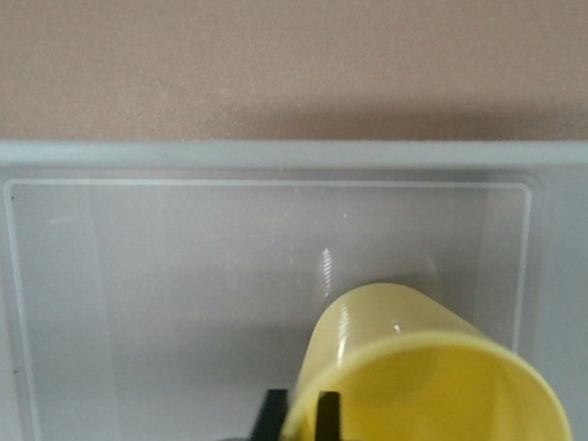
Q1. How far does the surface at (437, 146) lie from the point of view of this shot in inches? Reply in plain English.
A1. The surface at (437, 146) lies at roughly 7.7in from the camera.

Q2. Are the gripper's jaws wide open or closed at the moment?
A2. Nearly closed, with a small gap

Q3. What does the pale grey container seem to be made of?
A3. It looks like it's made of smooth, slightly shiny plastic.

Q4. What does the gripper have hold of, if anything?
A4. The rim of a yellow cup

